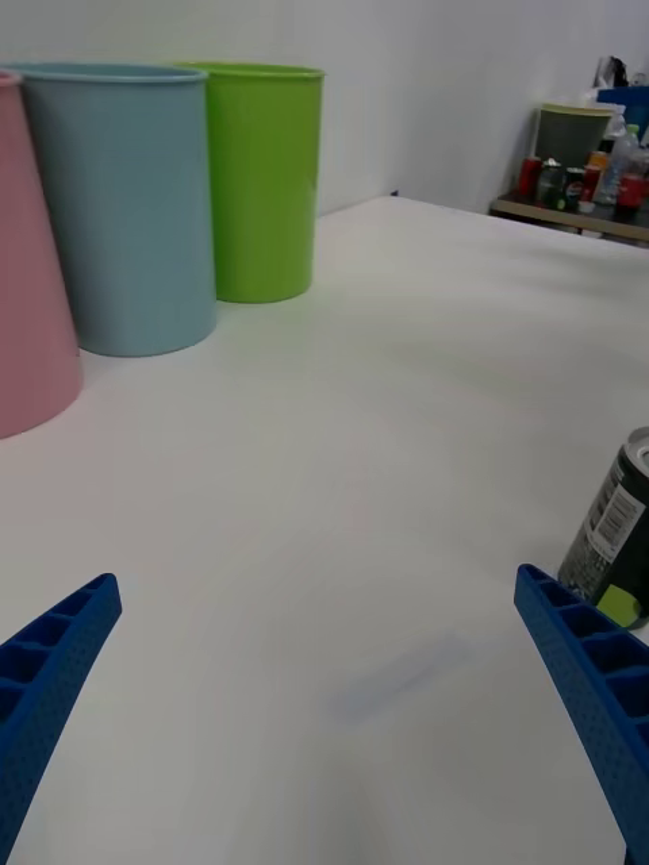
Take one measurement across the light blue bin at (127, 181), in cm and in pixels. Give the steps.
Physical size ~ 26.6 cm
Edges: (108, 65), (122, 355)
Apparent size = sqrt((122 - 108)**2 + (355 - 65)**2) = 290 px
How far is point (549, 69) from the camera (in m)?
1.55
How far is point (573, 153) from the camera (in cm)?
159.8
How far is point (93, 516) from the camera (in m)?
0.34
